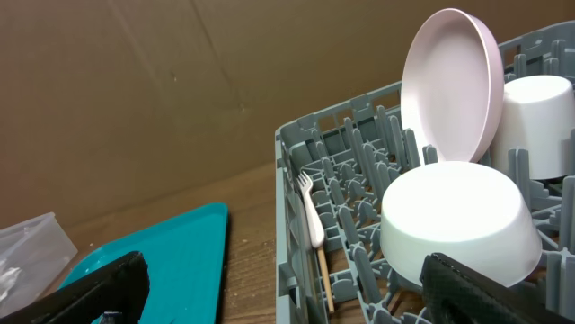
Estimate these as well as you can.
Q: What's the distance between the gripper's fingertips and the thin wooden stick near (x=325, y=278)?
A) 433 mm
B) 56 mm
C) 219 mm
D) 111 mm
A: C
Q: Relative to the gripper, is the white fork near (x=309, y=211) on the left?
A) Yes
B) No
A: B
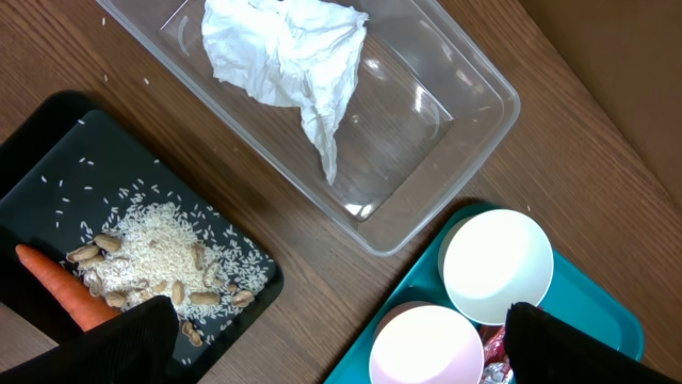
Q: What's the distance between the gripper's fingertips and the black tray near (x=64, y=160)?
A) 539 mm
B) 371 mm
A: B
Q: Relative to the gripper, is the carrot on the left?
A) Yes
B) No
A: A
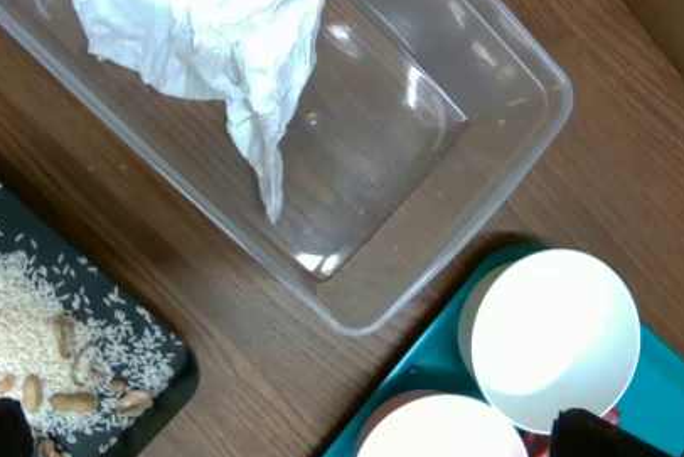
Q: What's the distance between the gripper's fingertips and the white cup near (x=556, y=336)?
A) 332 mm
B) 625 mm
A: A
